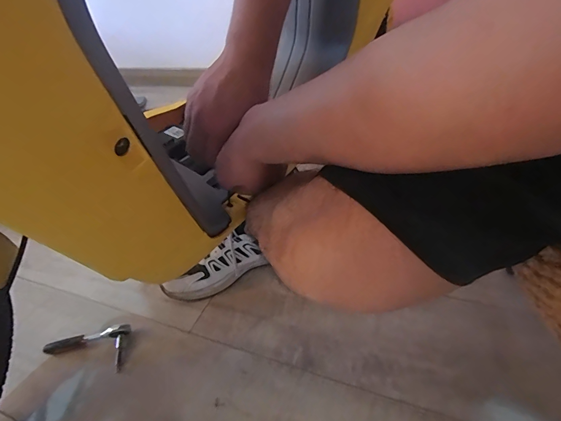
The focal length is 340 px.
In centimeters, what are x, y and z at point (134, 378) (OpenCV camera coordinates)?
(-22.1, 25.4, 51.0)

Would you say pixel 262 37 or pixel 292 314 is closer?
pixel 262 37

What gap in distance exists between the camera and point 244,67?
1.184 feet

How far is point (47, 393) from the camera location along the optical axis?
1.667 feet

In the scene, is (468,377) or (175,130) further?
(175,130)

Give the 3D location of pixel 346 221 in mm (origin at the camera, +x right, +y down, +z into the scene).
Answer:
(39, 7, 200)

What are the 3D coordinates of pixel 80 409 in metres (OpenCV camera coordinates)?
(-0.287, 0.286, 0.483)

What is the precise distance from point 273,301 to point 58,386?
0.356 m

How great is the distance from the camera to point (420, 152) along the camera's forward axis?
0.158 meters

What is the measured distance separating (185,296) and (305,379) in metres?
0.259

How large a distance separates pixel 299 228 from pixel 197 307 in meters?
0.463

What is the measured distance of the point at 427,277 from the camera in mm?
199

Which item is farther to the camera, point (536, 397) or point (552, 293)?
point (536, 397)

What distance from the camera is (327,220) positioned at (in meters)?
0.206

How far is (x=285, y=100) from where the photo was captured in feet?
0.878

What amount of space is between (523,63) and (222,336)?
543mm

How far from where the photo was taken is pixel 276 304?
598 millimetres

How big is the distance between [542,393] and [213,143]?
515 mm

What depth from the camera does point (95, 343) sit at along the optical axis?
1.866ft

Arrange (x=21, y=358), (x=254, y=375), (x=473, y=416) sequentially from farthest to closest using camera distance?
(x=21, y=358) → (x=254, y=375) → (x=473, y=416)

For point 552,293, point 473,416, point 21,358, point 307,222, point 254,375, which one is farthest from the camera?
point 21,358

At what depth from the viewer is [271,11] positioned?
350 mm

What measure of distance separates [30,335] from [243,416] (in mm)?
417
